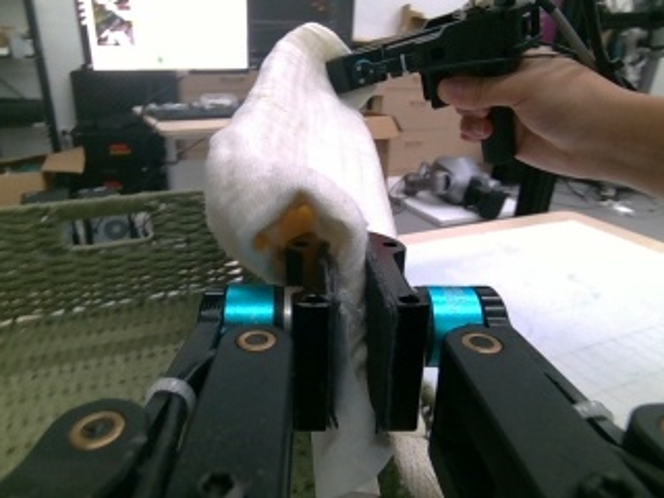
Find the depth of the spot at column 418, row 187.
3.0 metres.
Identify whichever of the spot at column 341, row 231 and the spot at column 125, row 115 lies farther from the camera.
The spot at column 125, row 115.
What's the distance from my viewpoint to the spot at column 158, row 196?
0.4 metres.
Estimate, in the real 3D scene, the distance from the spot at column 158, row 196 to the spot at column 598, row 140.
0.4 metres.
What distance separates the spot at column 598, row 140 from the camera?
0.3 metres.
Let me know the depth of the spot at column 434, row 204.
2.8 metres.
